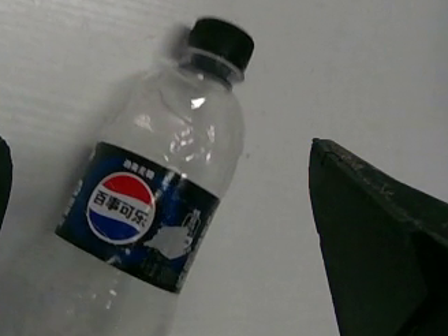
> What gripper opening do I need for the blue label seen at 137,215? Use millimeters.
I'd put it at 52 mm.
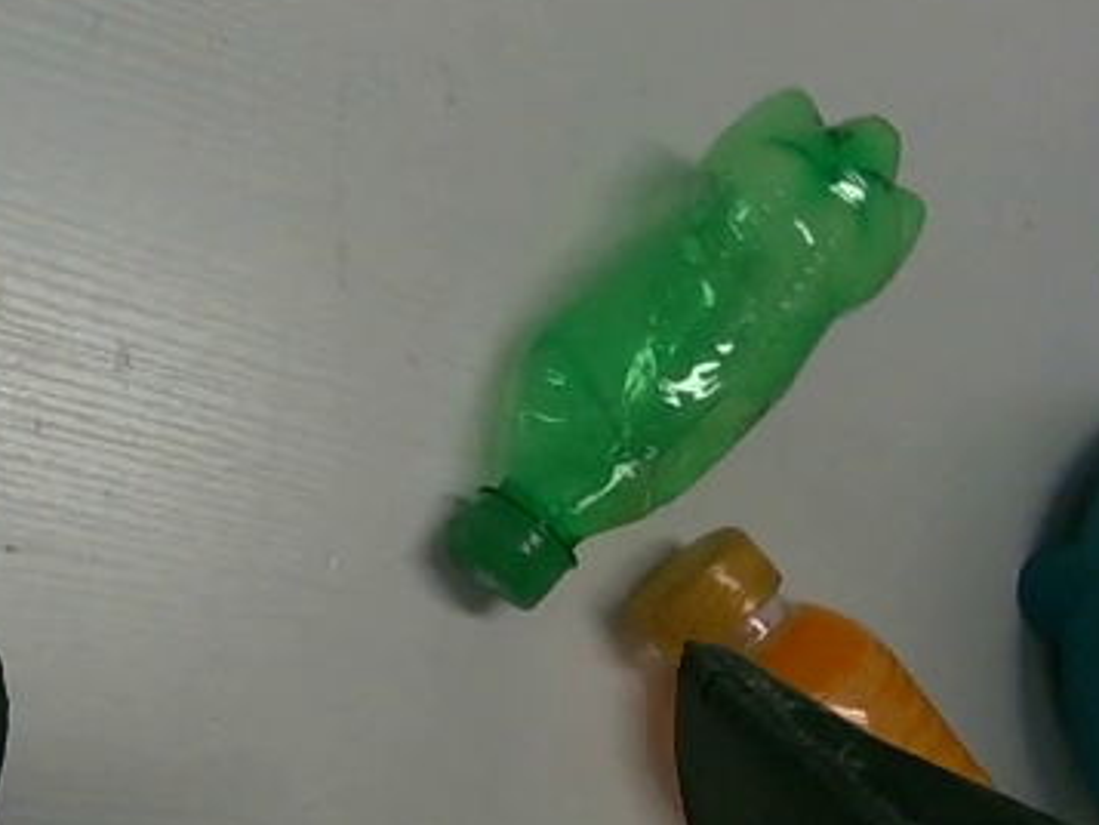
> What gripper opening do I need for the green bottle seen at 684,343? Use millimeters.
I'd put it at 58 mm.
